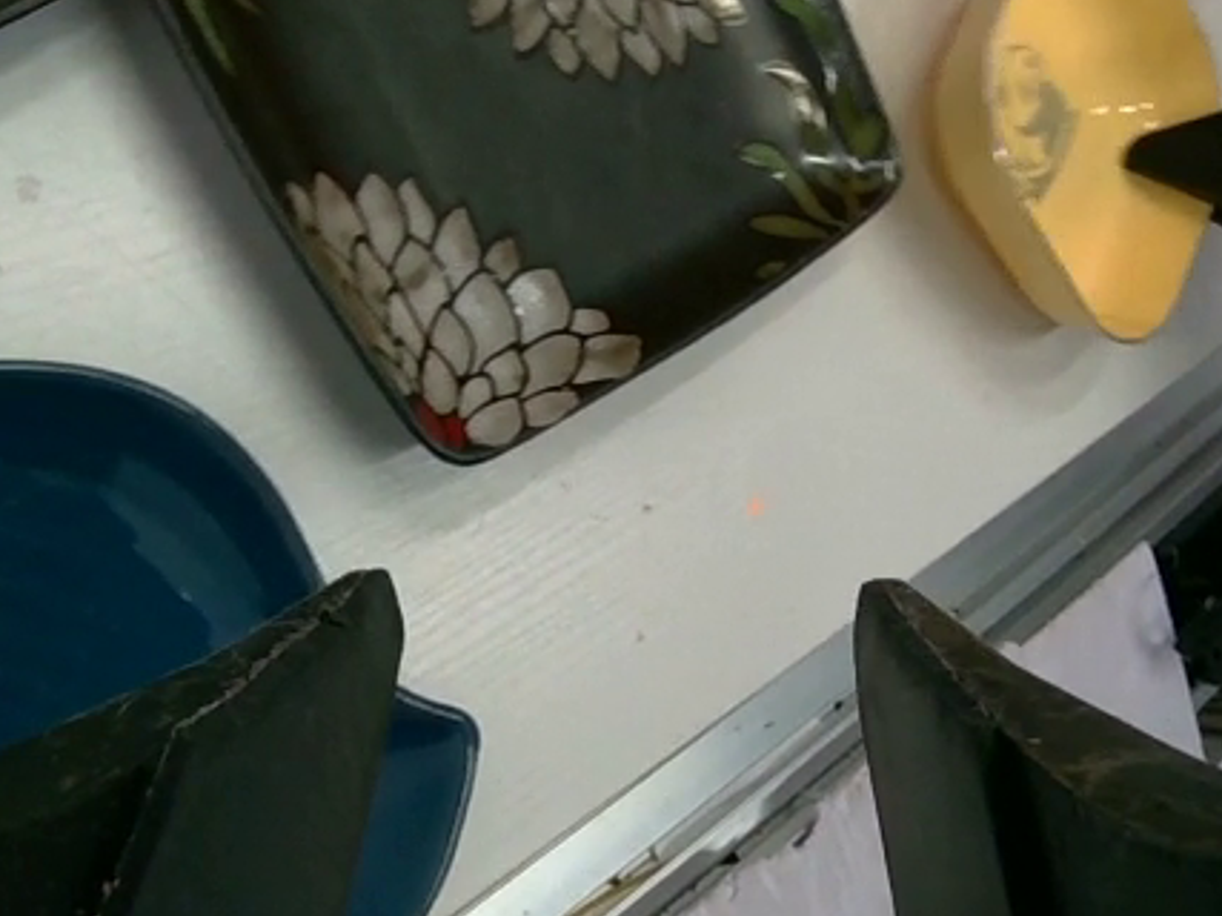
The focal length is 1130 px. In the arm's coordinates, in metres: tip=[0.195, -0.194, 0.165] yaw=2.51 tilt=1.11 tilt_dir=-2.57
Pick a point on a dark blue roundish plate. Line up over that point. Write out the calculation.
Dark blue roundish plate: pixel (12, 542)
Spot straight below the gripper: (284, 594)
Offset right in the image ≈ -0.059 m
Offset up in the image ≈ 0.010 m
Image right, in the arm's axes = (cos(yaw), sin(yaw)) = (cos(2.51), sin(2.51)) = (-0.807, 0.590)
Image up, in the arm's axes = (-sin(yaw), cos(yaw)) = (-0.590, -0.807)
Move = offset right × image right + offset up × image up = -0.059 × (-0.807, 0.590) + 0.010 × (-0.590, -0.807) = (0.042, -0.043) m
Target = tip + move = (0.195, -0.194) + (0.042, -0.043) = (0.237, -0.237) m
Distance to move = √(0.042² + (-0.043)²) = 0.060 m
Lined up before the move (within 0.02 m)? 0.060 ≥ 0.02, so no
